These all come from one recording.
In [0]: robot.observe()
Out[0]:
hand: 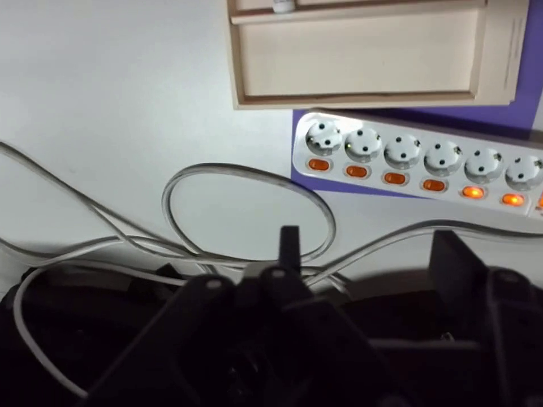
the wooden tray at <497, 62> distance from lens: 39.5 centimeters
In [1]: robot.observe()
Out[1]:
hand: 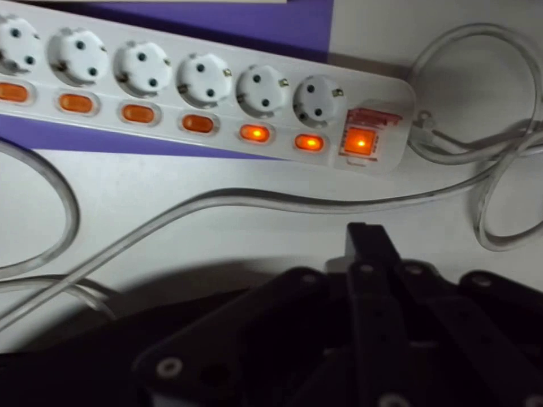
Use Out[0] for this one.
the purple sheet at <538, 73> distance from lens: 40.4 centimeters
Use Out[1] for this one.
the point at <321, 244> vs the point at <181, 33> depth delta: 6.4 centimeters
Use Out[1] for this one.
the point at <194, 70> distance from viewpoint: 30.2 centimeters
